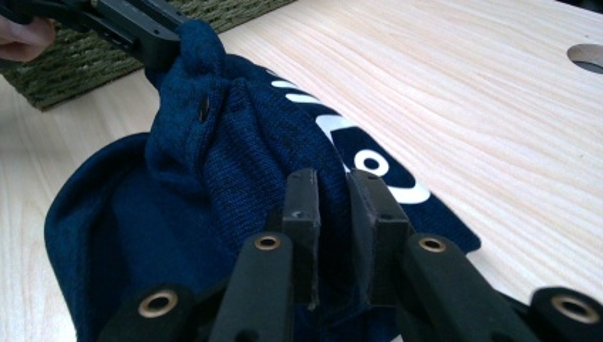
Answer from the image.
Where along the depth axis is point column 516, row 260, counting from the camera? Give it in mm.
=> approx. 172 mm
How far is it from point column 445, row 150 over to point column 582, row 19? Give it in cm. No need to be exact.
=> approx. 25 cm
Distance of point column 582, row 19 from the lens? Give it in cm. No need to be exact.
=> approx. 32 cm
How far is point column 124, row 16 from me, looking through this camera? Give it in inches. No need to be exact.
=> approx. 6 in
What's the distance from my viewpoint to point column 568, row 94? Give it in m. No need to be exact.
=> approx. 0.25 m
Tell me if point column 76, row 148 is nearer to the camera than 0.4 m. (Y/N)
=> Y
